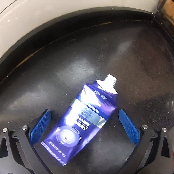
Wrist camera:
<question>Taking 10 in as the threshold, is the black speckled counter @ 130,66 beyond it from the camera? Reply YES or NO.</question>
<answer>NO</answer>
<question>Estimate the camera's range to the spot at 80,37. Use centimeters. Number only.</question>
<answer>16.4</answer>
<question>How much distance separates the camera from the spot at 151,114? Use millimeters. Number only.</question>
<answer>141</answer>
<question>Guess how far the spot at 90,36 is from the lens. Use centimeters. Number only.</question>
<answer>16.6</answer>
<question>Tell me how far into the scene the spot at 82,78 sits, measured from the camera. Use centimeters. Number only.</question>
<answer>15.1</answer>
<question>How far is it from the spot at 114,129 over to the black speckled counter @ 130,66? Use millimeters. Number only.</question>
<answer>135</answer>
